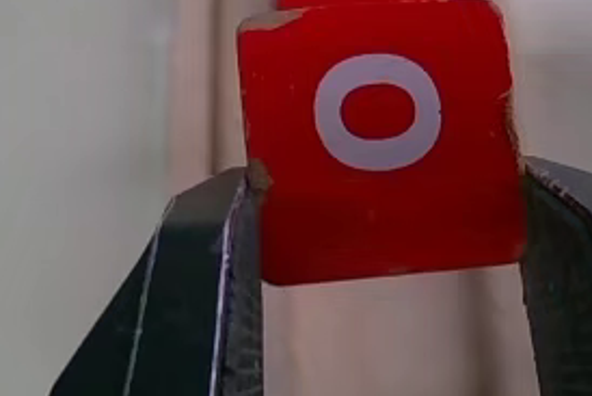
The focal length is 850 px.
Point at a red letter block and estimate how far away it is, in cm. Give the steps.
Pixel: (385, 163)
Opposite edges: (369, 6), (394, 273)
Span in pixels = sqrt((394 - 369)^2 + (273 - 6)^2) = 268 px
Real span ≈ 3.2 cm
Depth = focal length * real span / span in pixels = 850 * 3.2 / 268 = 10.1 cm
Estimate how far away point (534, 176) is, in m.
0.095
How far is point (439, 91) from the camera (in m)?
0.099
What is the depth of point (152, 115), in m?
0.148
